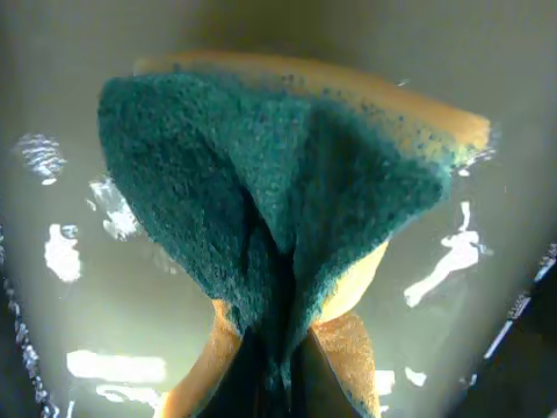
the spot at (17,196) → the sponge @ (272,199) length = 8.0 centimetres.
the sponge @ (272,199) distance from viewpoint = 8.5 centimetres.
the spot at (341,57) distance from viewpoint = 9.3 centimetres.
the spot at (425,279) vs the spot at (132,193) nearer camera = The spot at (132,193).
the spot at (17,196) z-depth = 11.1 centimetres.
